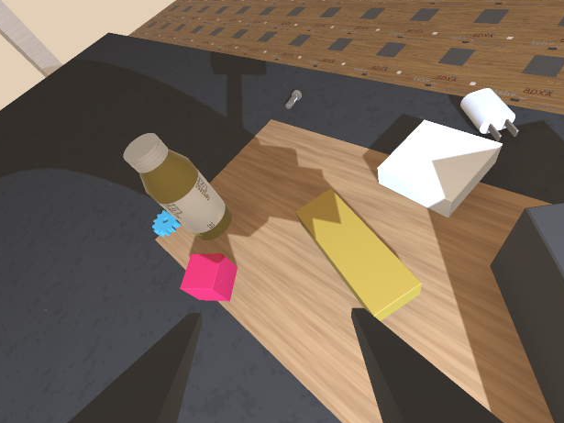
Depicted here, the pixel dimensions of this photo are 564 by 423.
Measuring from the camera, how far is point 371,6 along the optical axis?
81.73 inches

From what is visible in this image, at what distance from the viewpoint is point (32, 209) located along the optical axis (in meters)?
0.444

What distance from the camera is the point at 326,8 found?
229.6cm

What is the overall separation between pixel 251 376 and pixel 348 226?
5.19 inches

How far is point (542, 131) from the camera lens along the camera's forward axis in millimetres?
241

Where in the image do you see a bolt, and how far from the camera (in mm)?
(294, 98), 368 mm

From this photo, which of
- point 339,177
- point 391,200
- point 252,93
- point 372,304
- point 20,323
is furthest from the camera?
point 252,93

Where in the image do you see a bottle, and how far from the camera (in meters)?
(178, 187), 0.231 meters

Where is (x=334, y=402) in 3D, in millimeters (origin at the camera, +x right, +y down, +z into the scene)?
(33, 121, 180)

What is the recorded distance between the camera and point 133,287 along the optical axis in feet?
0.949

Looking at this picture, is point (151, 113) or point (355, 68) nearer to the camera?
point (151, 113)

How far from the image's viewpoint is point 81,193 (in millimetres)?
424

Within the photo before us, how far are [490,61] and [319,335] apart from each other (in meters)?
1.740

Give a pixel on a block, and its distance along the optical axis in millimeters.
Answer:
[359, 256], 205 millimeters

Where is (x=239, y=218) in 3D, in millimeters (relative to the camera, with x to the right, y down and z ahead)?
(-43, 8, 292)

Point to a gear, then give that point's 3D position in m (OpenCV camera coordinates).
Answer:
(165, 224), at (-0.128, 0.014, 0.313)

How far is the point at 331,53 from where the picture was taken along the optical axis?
1900 millimetres

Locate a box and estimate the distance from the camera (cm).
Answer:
(438,166), 22.5 cm

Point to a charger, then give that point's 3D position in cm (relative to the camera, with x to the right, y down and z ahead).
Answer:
(489, 113), at (17.7, -8.4, 24.6)

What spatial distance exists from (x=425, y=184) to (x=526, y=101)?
1406 millimetres

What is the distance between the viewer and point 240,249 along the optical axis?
27.1cm

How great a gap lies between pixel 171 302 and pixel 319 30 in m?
2.375

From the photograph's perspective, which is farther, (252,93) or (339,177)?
(252,93)
